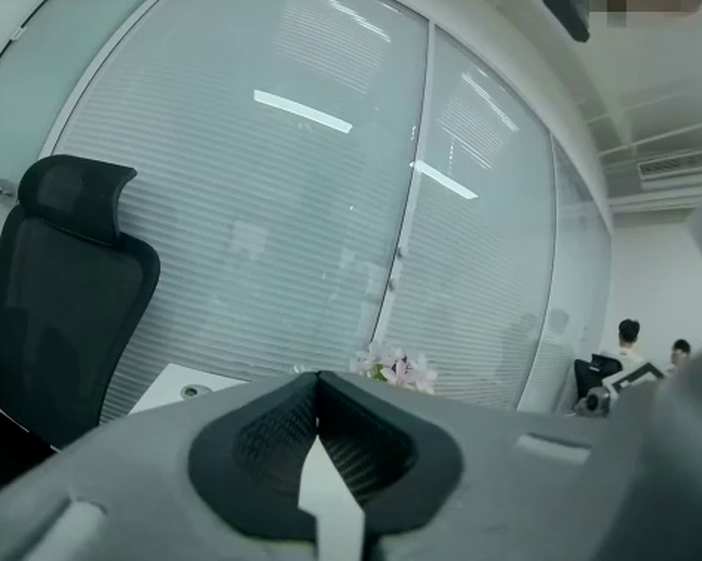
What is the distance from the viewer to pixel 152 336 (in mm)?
424

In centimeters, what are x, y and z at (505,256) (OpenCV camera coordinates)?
(66.6, -9.7, 88.2)

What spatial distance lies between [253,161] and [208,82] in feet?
0.951

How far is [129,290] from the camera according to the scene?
296 millimetres

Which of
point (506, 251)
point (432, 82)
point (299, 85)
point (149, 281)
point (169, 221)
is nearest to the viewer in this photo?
point (149, 281)

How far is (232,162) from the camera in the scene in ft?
1.532

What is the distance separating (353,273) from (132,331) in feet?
1.733

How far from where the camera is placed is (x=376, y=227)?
2.070 ft

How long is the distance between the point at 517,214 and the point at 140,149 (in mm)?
1415

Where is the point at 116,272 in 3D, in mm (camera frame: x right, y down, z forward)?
(-435, -9, 287)

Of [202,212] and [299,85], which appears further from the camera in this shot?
[299,85]

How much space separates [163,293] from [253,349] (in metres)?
0.265

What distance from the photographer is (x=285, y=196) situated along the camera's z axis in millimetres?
528

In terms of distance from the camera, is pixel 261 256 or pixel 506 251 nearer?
pixel 261 256

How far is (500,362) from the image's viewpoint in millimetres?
937

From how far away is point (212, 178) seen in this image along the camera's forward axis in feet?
1.487

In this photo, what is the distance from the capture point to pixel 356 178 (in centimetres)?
59.7

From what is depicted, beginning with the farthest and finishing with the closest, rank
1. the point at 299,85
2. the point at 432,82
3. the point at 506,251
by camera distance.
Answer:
1. the point at 506,251
2. the point at 432,82
3. the point at 299,85

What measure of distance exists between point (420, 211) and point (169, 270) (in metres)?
0.729

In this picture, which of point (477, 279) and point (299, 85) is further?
point (477, 279)

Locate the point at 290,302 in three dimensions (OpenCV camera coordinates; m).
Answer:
(-0.154, 0.056, 0.555)

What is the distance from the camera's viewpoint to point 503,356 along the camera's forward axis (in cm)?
94.2

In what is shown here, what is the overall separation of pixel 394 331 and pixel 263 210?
509mm
